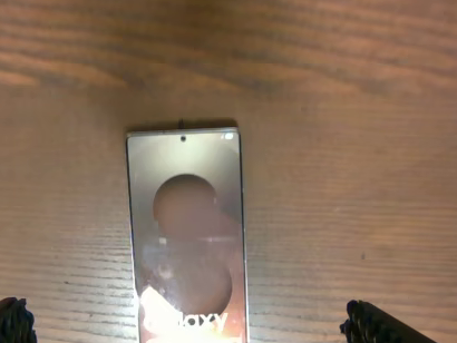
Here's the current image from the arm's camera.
**fingertips to the phone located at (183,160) under 7 cm?**
no

